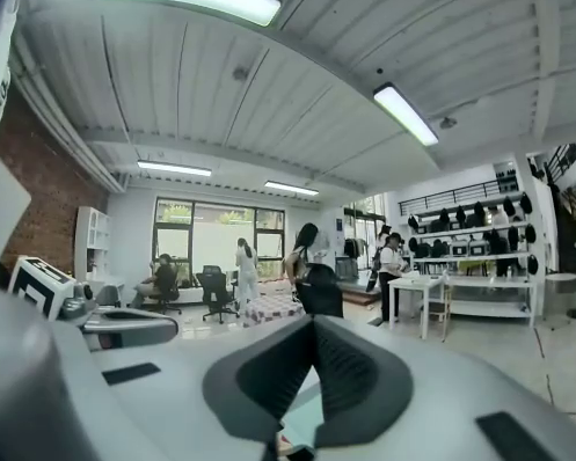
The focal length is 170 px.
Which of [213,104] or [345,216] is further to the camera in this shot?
[345,216]

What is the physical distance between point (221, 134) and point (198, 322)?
3043mm

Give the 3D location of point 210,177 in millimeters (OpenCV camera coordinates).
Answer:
(-1676, -1109, 3571)

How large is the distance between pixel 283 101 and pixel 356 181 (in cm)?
256.2

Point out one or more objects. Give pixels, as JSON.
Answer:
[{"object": "pan", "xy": [305, 412]}]

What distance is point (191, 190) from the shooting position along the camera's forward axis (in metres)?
3.79

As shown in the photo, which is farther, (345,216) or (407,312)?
(345,216)

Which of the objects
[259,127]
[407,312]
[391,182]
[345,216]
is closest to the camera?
[259,127]

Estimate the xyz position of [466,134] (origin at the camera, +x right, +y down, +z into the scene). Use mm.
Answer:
(2610, -1467, 1584)

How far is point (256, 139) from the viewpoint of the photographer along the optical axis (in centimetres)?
234.6

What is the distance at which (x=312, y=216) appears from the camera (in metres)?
5.28

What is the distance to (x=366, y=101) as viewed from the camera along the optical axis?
1277 millimetres

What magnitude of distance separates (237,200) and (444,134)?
4506 mm

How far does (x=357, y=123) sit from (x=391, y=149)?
89.6cm

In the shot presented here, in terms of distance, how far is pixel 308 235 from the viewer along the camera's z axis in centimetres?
185.2

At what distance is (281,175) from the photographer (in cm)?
323.2

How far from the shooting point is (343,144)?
2.35 m

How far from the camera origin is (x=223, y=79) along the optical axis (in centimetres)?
135.8
